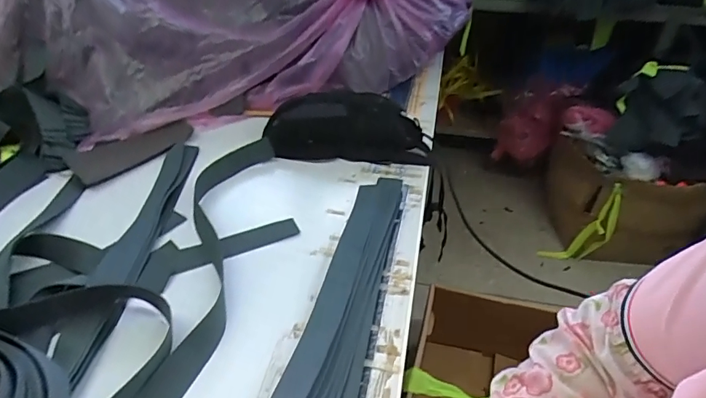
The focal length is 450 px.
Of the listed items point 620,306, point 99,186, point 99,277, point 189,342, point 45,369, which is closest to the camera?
point 620,306

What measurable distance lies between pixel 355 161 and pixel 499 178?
1268 millimetres

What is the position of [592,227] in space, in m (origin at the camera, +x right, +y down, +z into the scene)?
(0.788, 0.092, 1.471)

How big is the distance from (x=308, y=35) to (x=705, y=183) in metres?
1.29

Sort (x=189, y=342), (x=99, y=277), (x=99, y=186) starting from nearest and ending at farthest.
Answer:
(x=189, y=342)
(x=99, y=277)
(x=99, y=186)

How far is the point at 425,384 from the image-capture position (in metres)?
0.96

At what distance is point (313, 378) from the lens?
1.396ft

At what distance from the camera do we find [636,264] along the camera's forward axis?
157.1 centimetres

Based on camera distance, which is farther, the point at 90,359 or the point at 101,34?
the point at 101,34

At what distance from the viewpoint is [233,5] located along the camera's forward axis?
0.85 m

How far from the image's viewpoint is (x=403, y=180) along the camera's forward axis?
0.74 meters

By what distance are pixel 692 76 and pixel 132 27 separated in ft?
4.79

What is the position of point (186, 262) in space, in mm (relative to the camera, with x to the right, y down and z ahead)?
(-224, 86, 603)

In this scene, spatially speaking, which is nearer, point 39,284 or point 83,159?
point 39,284

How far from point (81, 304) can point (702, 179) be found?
1627 mm

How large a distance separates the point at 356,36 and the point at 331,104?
0.444 feet

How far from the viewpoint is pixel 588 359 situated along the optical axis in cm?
32.8

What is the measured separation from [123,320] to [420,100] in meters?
0.67

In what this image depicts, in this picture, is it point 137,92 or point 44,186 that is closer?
point 44,186

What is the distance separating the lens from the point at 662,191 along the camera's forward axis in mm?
1357

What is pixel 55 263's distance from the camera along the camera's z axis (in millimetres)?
595

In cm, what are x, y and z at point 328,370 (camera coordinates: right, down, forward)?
(-2.4, 16.8, 44.0)

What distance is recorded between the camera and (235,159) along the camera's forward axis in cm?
76.2
